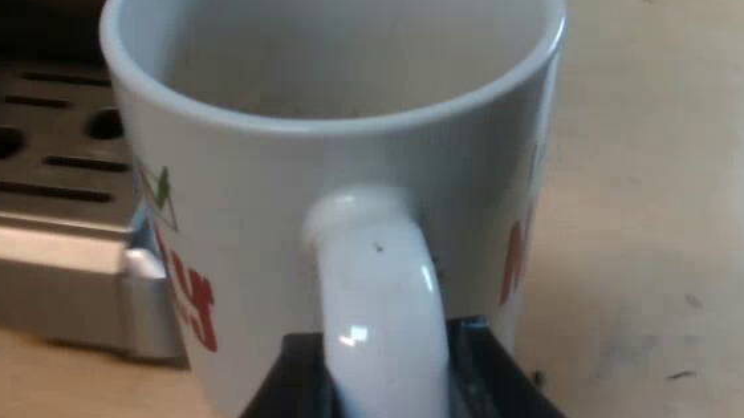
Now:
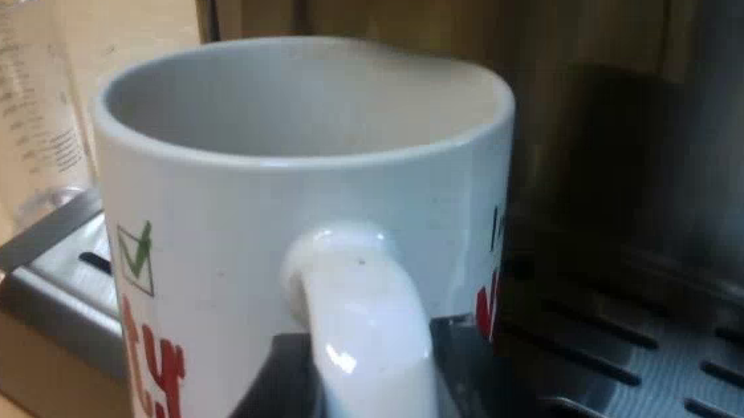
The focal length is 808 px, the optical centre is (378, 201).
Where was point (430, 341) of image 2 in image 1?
on the gripper
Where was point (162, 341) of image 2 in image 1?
moved
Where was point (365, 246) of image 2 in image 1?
moved
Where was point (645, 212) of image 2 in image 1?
out of view
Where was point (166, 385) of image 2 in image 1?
moved
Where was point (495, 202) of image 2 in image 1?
moved
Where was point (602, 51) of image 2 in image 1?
out of view
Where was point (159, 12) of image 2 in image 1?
out of view
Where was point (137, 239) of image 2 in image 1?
moved
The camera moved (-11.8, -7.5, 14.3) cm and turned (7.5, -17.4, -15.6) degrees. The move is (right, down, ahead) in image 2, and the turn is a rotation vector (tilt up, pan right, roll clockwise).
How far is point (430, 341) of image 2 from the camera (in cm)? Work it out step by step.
Same point in image 1: it moves with the camera, so can't triangulate
Depth by eye ≈ 10.4 cm
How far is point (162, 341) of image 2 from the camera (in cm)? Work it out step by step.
Same point in image 1: it moved, so can't triangulate
Depth by eye ≈ 14.1 cm
